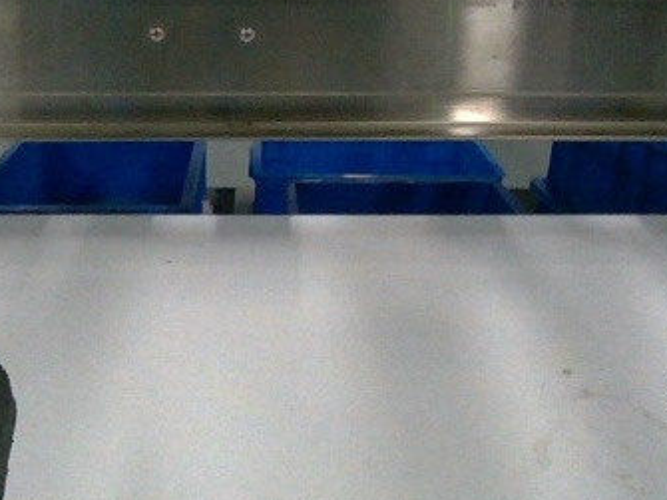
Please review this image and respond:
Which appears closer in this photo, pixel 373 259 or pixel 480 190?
pixel 373 259

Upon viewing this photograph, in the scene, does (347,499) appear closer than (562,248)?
Yes

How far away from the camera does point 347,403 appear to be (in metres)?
0.46

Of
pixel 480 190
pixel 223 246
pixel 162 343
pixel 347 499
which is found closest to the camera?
pixel 347 499

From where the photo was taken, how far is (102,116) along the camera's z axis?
51.9 centimetres

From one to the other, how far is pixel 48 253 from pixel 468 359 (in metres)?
0.30

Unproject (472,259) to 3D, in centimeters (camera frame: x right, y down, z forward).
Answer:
(9.9, 0.6, 58.5)

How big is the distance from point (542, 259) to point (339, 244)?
14.6 centimetres

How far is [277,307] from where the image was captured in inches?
20.63

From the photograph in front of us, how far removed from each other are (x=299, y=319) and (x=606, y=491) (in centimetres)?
20.2

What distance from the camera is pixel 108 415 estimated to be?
0.44m

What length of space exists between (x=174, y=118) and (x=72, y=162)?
1130 mm

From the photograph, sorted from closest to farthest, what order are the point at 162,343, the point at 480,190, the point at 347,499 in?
the point at 347,499
the point at 162,343
the point at 480,190

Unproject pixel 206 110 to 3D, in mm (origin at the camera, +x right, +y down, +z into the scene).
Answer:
(-85, -93, 526)

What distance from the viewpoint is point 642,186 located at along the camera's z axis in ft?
3.18

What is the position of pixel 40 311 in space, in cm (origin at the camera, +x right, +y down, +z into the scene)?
(-18.7, 3.9, 50.6)

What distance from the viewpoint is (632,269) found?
0.58 m

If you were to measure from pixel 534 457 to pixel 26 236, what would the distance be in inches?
14.87

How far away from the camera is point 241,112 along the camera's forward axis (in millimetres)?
529

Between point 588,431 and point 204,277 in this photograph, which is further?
point 204,277

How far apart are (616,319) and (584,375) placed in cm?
6.6

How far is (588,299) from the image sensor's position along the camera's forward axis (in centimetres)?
55.3

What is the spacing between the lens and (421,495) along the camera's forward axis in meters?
0.41
